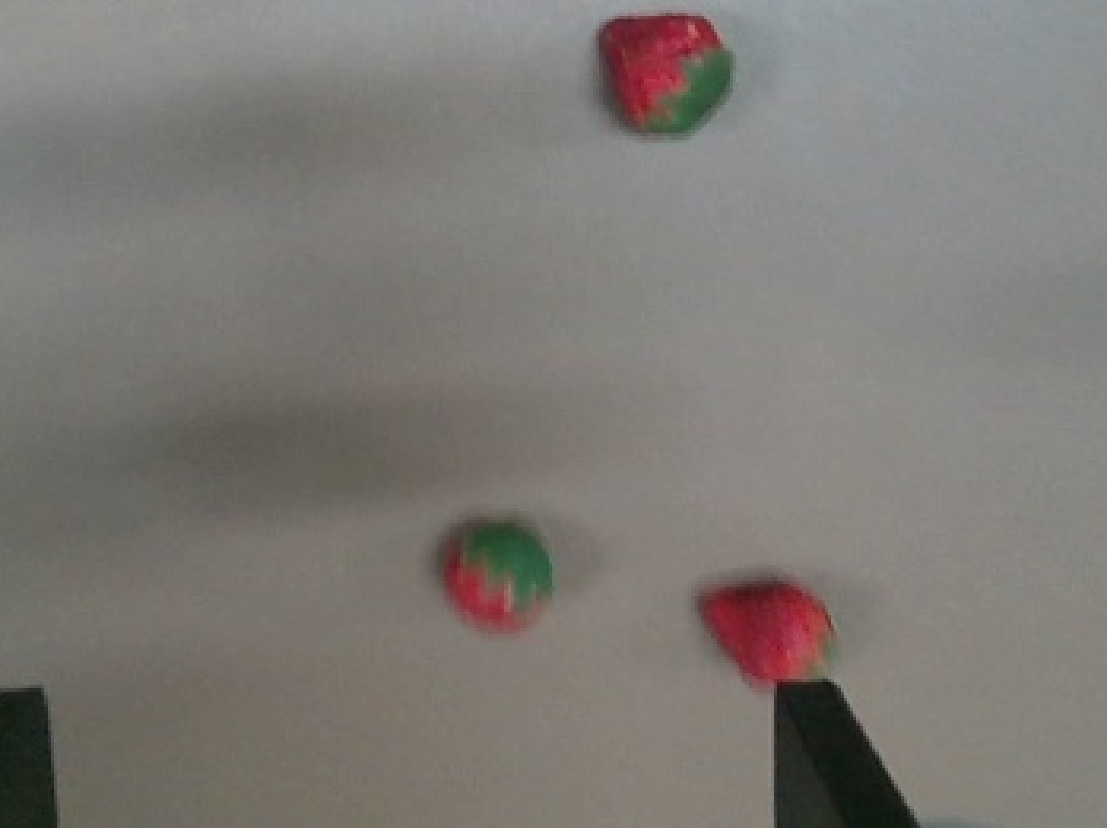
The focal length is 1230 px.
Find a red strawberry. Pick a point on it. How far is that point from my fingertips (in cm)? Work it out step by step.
Where the fingertips would meet: pixel (415, 708), depth ≈ 16.4 cm
Red strawberry: pixel (766, 623), depth ≈ 35.6 cm
Ahead = object depth - fingertip depth = 35.6 - 16.4 = 19.2 cm
Right of the fingertips ≈ 8.9 cm
Down from the fingertips ≈ 4.5 cm
Total distance = √(ahead² + right² + down²) = √(19.2² + 8.9² + 4.5²) = 21.6 cm
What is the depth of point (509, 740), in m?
0.386
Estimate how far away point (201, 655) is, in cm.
38.2
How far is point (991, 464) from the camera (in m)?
0.361
